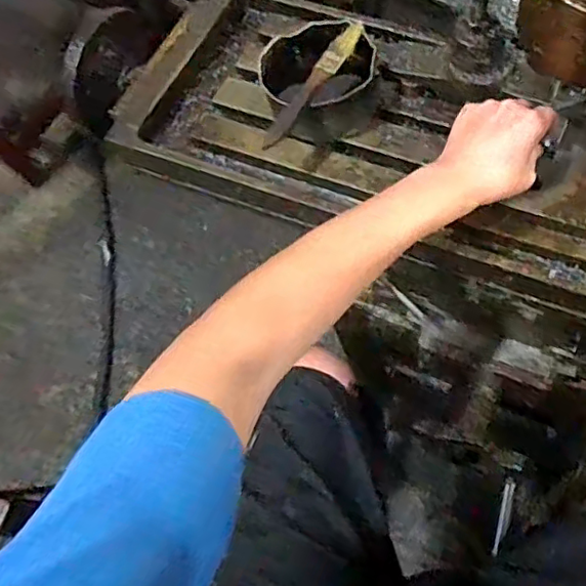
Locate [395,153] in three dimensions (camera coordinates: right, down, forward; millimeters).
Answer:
(103, -139, 572)

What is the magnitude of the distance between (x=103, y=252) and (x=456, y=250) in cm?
126.1

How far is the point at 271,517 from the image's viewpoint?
0.63 meters

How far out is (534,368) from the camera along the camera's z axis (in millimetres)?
624

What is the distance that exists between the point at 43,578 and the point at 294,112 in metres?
0.38

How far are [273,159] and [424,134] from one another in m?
0.15

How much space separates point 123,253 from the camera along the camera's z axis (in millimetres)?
1627

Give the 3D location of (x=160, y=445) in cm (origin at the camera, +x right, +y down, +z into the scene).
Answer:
(-5.5, 6.5, 30.9)

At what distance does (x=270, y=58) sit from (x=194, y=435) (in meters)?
0.39

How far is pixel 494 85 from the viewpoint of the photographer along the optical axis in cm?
51.7

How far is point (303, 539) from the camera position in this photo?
0.62 metres

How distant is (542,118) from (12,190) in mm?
1633

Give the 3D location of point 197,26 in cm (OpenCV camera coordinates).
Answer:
(-10.0, -29.7, 66.7)

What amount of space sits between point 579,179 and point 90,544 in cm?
44.1

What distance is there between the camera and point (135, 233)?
162.5 centimetres

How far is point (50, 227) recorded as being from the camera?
1.74 metres

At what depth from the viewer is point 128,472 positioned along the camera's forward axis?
0.30 metres

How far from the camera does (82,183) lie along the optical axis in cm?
179.2
